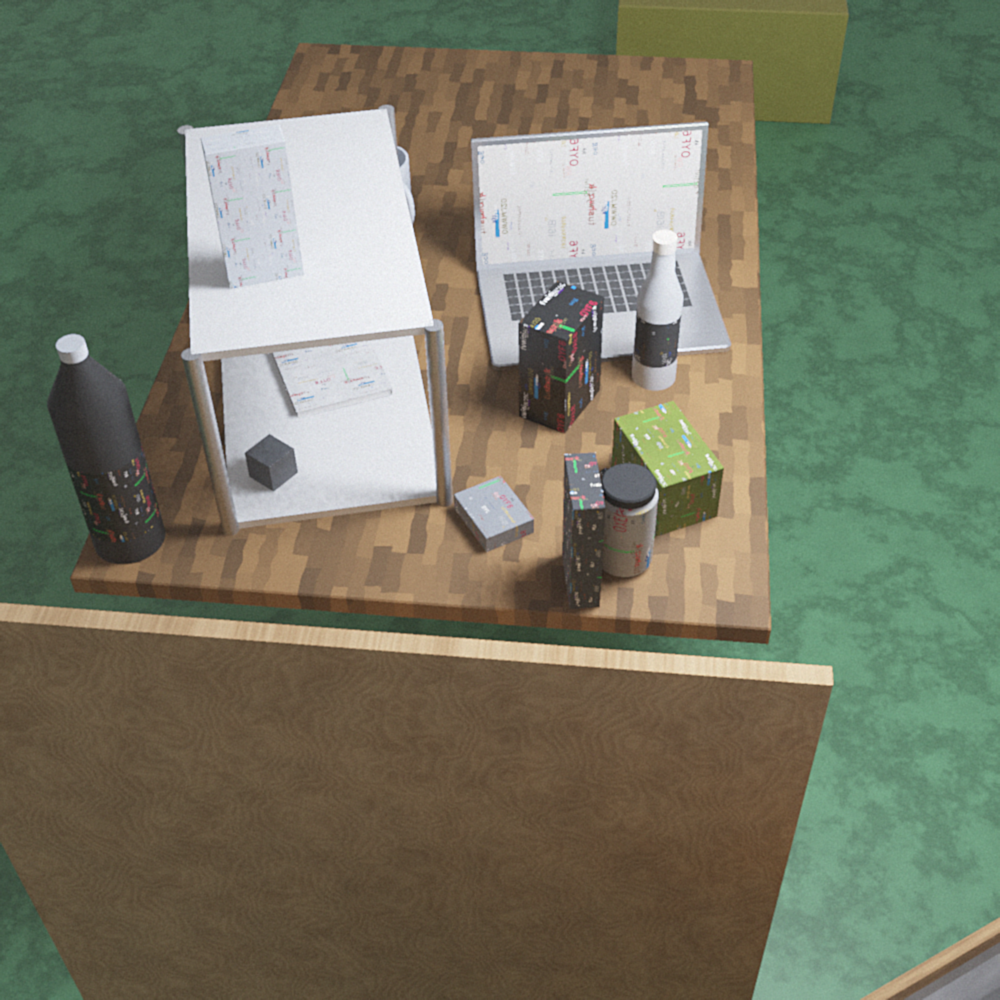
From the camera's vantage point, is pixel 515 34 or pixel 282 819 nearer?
pixel 282 819

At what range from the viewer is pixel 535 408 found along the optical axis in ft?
6.054

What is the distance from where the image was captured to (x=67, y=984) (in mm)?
1999

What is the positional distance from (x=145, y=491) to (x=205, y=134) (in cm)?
51.7

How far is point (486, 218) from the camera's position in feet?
6.667

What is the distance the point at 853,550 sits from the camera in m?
2.554

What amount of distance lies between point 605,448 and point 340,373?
37.9 cm

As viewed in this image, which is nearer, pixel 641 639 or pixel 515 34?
pixel 641 639

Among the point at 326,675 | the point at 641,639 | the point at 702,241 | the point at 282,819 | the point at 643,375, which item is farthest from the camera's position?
the point at 641,639

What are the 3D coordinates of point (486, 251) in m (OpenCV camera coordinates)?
(-0.020, -0.368, 2.066)

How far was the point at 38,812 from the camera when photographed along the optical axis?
59.50 inches

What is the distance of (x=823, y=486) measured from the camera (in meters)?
2.670

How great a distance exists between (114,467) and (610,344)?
0.723 metres

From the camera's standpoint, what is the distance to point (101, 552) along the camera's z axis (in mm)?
1696

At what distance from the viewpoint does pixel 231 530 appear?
67.91 inches

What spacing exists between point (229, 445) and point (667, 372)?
1.947 feet

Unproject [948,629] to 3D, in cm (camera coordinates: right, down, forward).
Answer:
(77.9, 22.5, 242.3)
